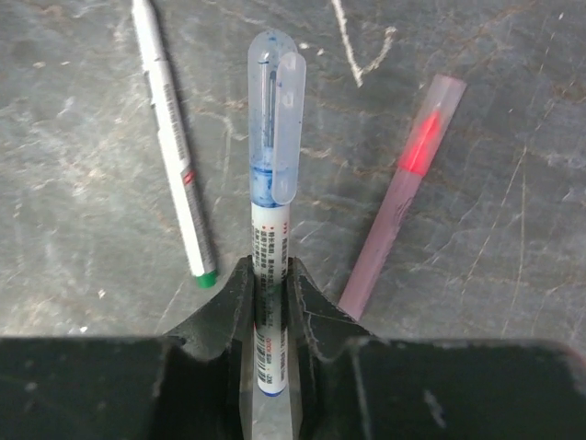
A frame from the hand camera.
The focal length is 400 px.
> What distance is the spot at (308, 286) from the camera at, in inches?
4.5 in
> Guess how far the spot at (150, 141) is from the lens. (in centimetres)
17.4 cm
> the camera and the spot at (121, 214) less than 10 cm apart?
No
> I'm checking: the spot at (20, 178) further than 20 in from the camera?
No
